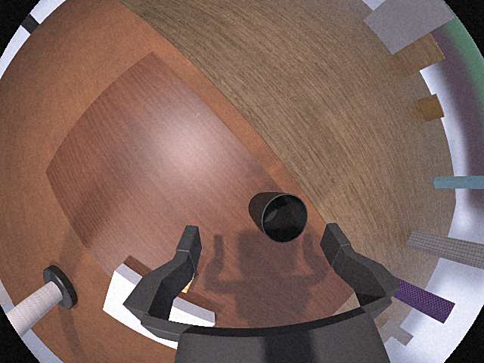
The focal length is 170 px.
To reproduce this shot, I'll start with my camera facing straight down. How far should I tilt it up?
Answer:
9 degrees
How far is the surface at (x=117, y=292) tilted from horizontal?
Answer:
0 degrees
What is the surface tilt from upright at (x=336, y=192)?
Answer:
90 degrees
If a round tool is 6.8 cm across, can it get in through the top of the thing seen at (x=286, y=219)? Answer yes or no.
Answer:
no
